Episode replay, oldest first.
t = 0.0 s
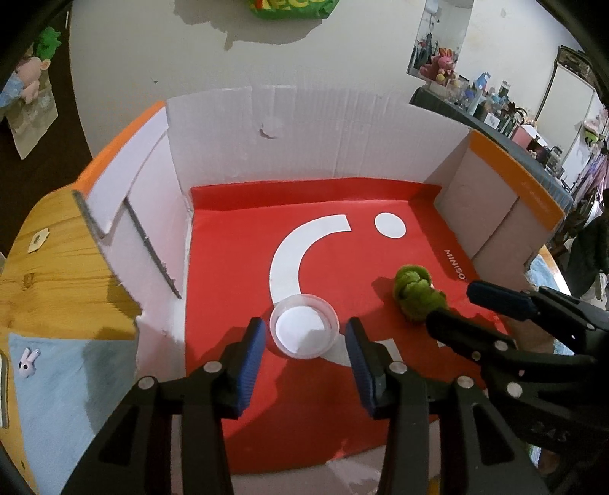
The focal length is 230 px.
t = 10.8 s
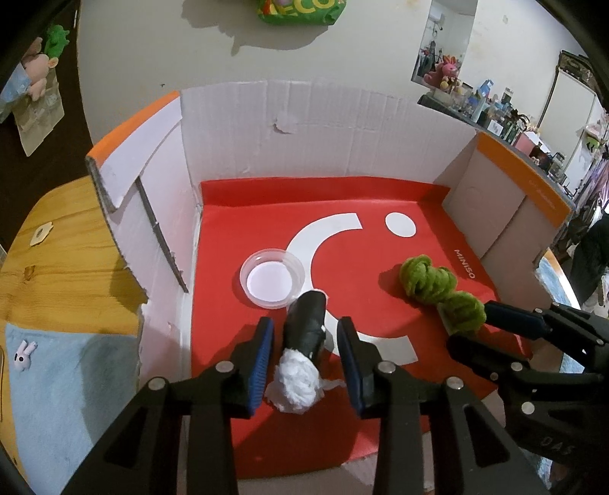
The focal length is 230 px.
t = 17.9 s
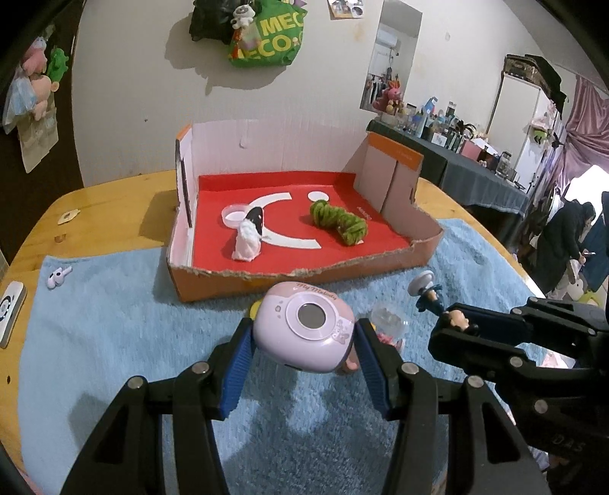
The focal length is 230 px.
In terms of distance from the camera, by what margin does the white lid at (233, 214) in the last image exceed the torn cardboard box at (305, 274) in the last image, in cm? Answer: around 10.7 centimetres
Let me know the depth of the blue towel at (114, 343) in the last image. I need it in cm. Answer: around 13.7 centimetres
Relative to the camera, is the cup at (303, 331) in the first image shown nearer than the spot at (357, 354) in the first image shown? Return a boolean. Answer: false
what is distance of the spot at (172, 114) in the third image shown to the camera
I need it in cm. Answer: around 89.9 centimetres
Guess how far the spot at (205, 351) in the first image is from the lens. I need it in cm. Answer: around 12.8 centimetres
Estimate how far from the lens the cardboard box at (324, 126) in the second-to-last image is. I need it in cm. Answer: around 15.9 centimetres
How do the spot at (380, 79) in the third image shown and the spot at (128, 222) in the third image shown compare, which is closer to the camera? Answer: the spot at (128, 222) in the third image shown
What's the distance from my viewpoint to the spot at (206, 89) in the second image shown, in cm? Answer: around 11.4 centimetres
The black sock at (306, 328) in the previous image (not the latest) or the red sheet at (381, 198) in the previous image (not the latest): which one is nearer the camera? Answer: the black sock
